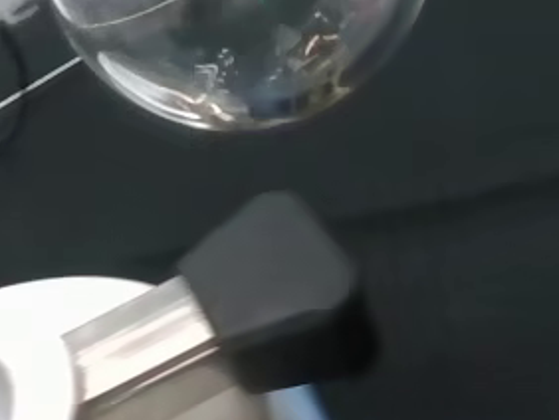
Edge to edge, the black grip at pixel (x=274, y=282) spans 2.8 cm.
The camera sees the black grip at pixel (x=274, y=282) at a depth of 23.2 cm.
